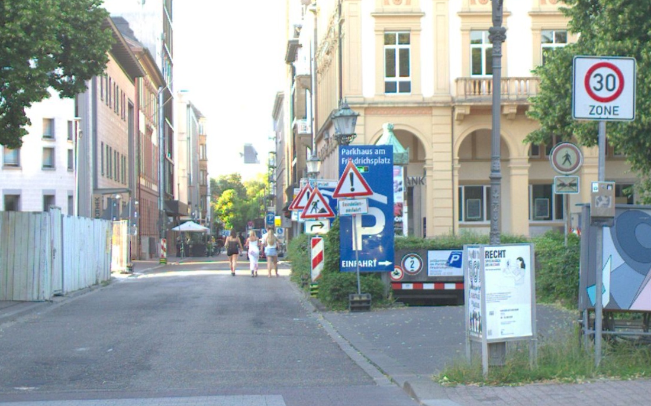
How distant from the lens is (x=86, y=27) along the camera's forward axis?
136ft

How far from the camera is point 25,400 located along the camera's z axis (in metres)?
17.8

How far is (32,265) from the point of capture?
45446 millimetres

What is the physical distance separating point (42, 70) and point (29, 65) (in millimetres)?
7095

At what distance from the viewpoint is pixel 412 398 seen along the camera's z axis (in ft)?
56.9

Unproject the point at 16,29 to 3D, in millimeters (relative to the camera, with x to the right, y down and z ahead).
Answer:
(-6118, -3405, 40098)

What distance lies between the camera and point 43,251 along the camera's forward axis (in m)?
45.5

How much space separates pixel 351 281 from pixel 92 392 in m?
22.6

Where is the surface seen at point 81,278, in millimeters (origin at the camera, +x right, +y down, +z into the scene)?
(-6209, 1899, 51547)

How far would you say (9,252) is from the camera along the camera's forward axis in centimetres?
4546

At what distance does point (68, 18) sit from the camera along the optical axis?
40147 millimetres

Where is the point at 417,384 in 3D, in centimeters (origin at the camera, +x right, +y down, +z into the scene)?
(87, 169, 1904)

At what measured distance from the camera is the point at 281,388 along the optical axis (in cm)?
1855

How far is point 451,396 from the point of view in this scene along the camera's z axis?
17.3 m
